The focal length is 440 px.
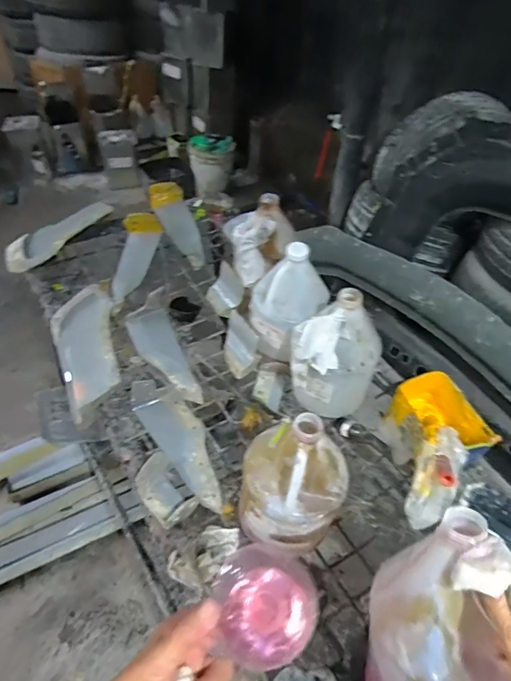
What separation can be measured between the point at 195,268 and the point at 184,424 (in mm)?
455

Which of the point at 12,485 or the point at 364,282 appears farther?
the point at 364,282

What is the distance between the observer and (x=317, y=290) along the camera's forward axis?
0.89 meters

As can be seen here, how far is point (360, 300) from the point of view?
0.76 m

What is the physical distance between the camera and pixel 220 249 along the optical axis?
1359 mm

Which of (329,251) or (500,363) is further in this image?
(329,251)

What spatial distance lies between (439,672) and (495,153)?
148.8 centimetres

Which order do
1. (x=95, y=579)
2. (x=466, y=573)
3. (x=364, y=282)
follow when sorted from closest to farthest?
(x=466, y=573) < (x=95, y=579) < (x=364, y=282)

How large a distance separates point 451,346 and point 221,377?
3.200ft

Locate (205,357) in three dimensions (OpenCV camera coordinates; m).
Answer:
(-0.121, 0.041, 1.054)

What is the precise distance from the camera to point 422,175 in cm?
163.8

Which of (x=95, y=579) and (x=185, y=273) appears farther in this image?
(x=95, y=579)

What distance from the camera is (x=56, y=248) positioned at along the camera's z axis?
1.18 metres

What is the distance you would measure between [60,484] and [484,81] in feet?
8.83

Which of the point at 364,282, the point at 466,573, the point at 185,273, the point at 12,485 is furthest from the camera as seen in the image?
the point at 364,282

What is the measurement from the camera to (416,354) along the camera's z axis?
5.828ft

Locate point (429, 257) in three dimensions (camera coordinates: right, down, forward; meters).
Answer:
(0.821, -0.392, 2.071)

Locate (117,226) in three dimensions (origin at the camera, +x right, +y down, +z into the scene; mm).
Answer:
(-420, -346, 1334)

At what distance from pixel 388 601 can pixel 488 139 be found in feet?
4.77

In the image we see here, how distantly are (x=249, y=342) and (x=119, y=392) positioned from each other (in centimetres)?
30.2

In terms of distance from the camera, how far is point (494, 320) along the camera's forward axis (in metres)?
1.38

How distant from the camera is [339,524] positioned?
78.7 centimetres

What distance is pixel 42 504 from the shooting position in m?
1.50
